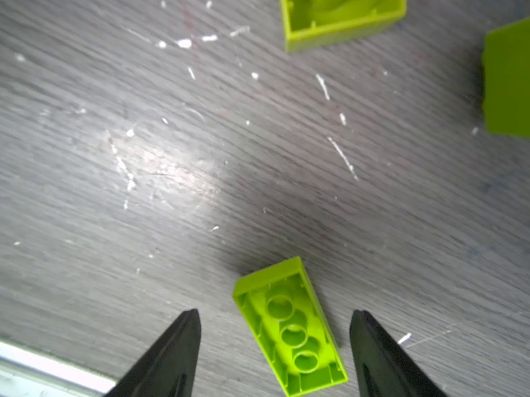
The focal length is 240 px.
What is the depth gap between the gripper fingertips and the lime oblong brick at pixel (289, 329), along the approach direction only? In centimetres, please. Roughly 1.0 centimetres
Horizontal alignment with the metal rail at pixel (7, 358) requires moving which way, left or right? Left
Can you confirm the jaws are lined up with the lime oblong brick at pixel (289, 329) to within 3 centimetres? Yes
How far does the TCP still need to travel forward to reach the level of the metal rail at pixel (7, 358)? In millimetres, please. Roughly 14 millimetres
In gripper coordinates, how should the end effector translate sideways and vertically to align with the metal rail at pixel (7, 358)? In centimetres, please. 15.1 centimetres to the left, then 5.0 centimetres down
